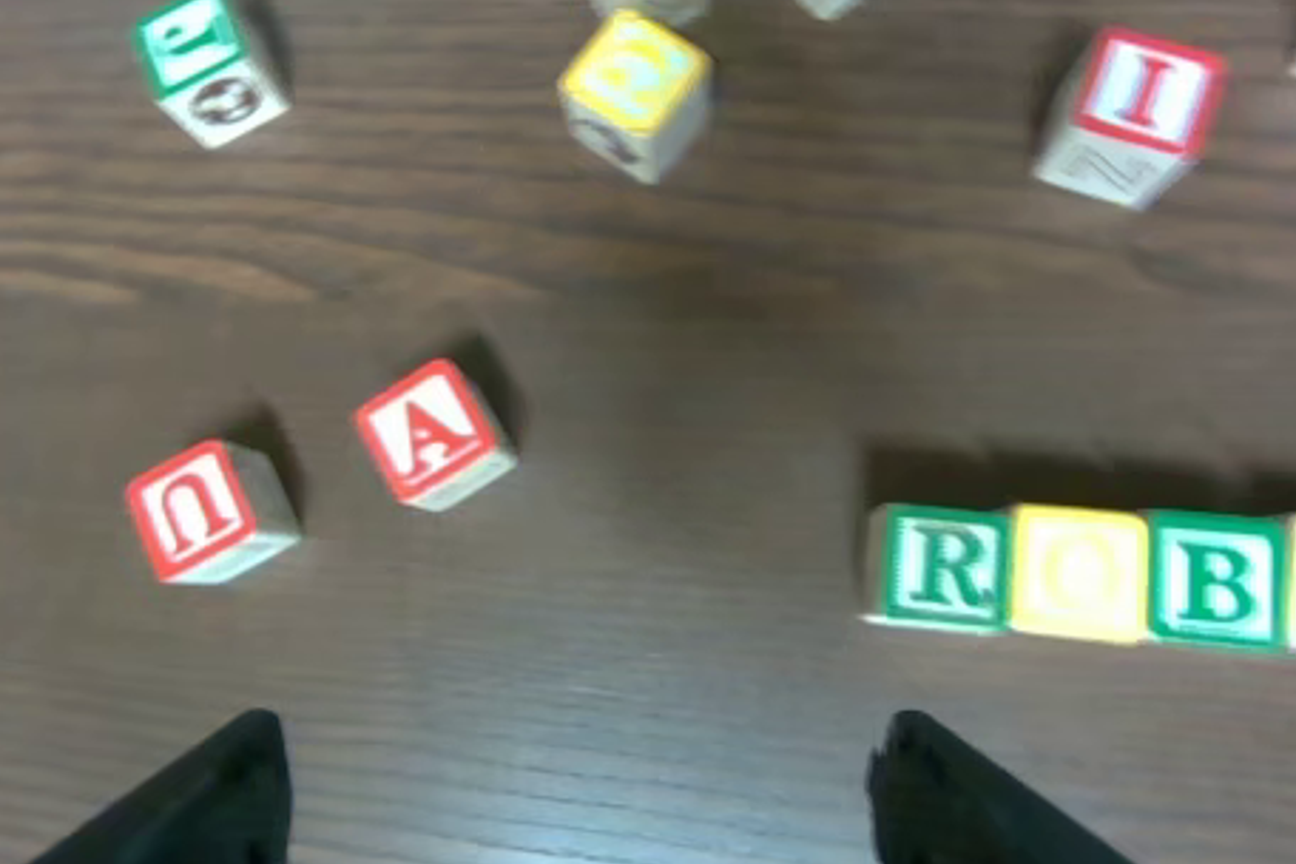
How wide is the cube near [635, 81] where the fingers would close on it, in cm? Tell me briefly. The cube near [635, 81] is roughly 4.1 centimetres across.
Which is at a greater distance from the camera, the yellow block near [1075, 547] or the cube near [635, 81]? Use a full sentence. Of the yellow block near [1075, 547] and the cube near [635, 81], the one sitting further away is the cube.
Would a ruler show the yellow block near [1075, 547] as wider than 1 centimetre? yes
